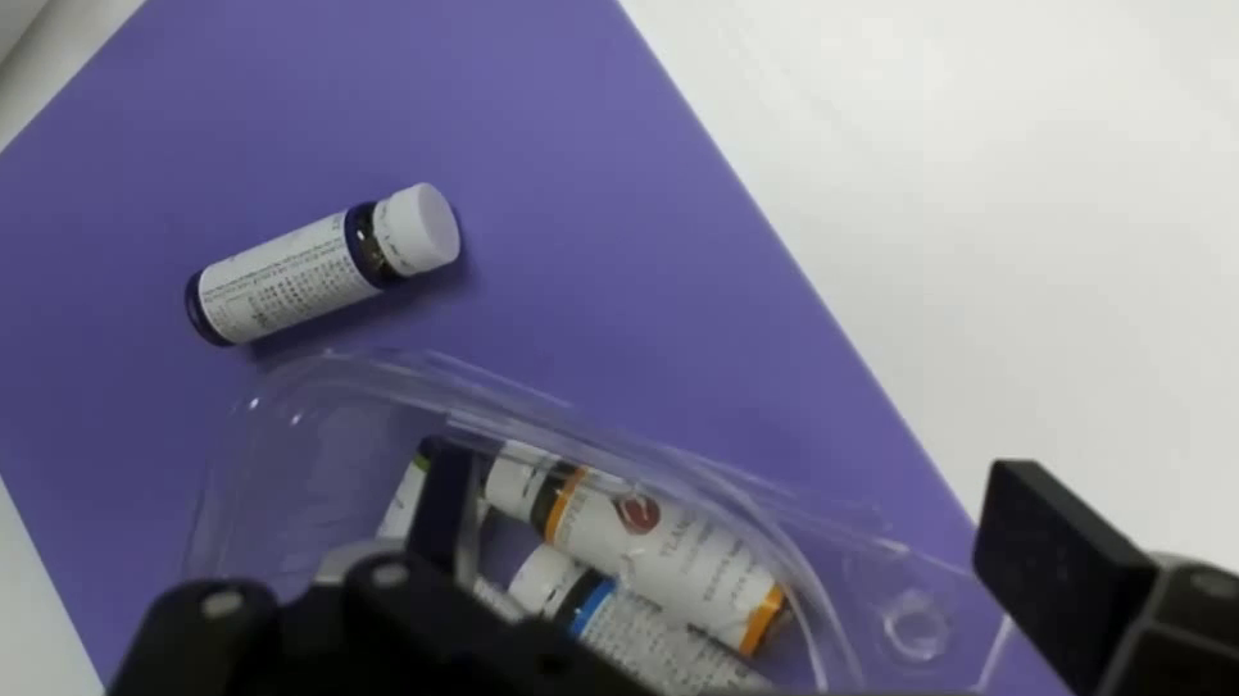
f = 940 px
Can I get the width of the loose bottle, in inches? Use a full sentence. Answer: The estimated width of the loose bottle is 1.0 in.
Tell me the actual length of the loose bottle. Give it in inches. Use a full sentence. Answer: The estimate for the length of the loose bottle is 3.3 in.
